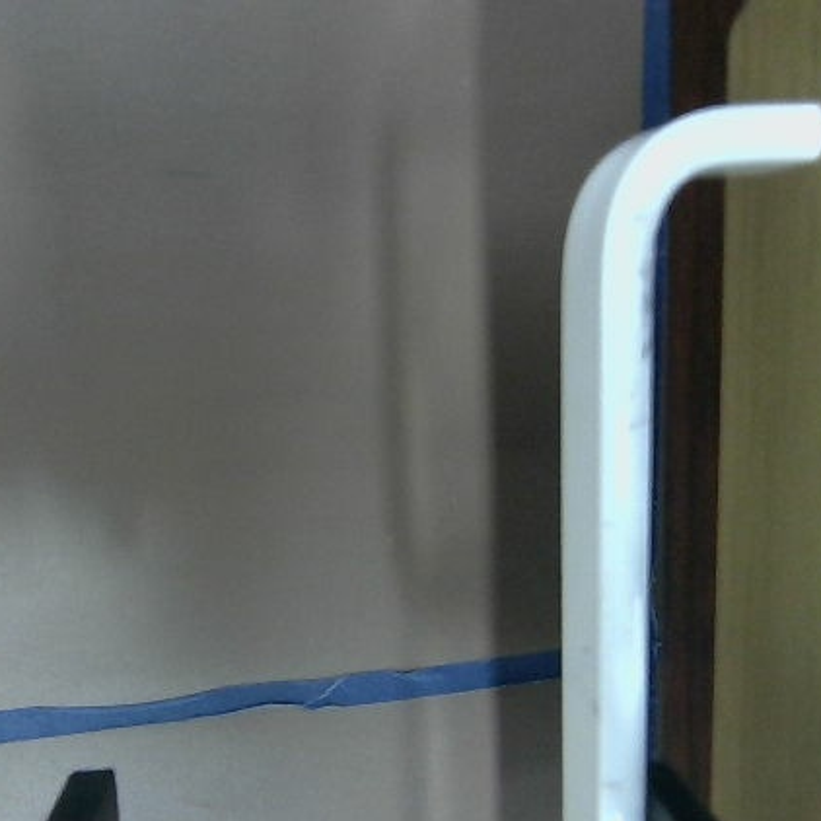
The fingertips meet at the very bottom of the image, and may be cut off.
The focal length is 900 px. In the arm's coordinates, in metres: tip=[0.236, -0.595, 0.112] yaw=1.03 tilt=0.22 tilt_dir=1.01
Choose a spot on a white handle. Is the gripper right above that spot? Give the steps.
White handle: at (602, 584)
Spot straight below the gripper: (253, 617)
Gap right in the picture ~ 0.022 m
Gap up in the picture ~ 0.046 m
Picture right, in the arm's axes = (cos(yaw), sin(yaw)) = (cos(1.03), sin(1.03)) = (0.515, 0.857)
Picture up, in the arm's axes = (-sin(yaw), cos(yaw)) = (-0.857, 0.515)
Move = gap right * picture right + gap up * picture up = 0.022 * (0.515, 0.857) + 0.046 * (-0.857, 0.515) = (-0.028, 0.043) m
New position = tip + move = (0.236, -0.595) + (-0.028, 0.043) = (0.208, -0.552) m
Length of the move = sqrt((-0.028)**2 + 0.043**2) = 0.051 m
Lined up (within 0.02 m)? 0.051 >= 0.02, so no
